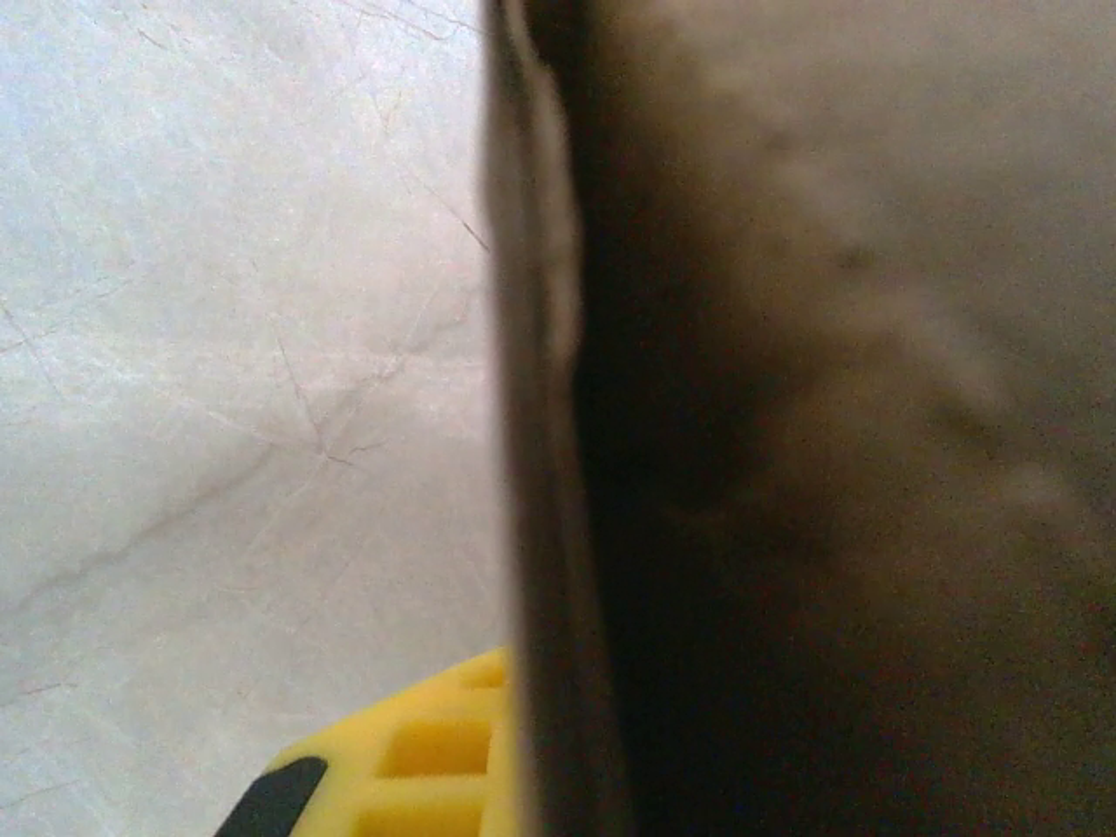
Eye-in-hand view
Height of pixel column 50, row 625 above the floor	0 millimetres.
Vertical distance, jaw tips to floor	68 millimetres.
